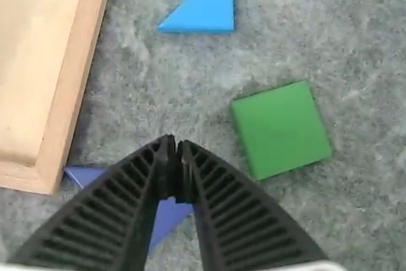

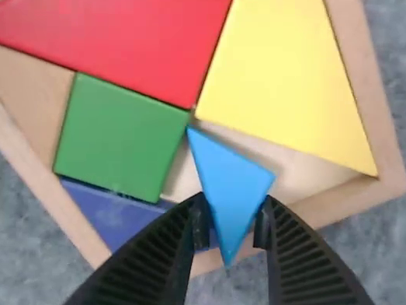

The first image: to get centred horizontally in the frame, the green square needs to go left.
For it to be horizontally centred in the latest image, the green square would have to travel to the right.
